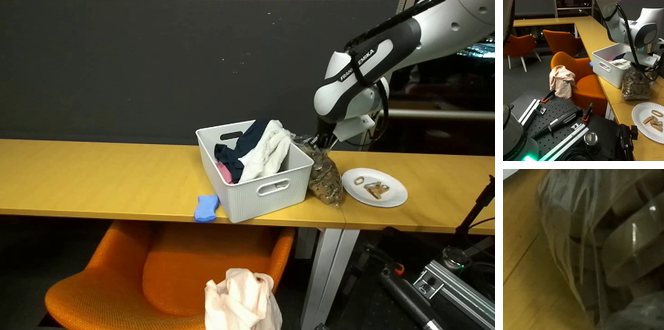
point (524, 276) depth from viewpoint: 12.7 in.
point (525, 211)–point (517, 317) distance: 4.2 in.
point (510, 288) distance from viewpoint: 13.0 in.
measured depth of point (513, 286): 13.0 in.
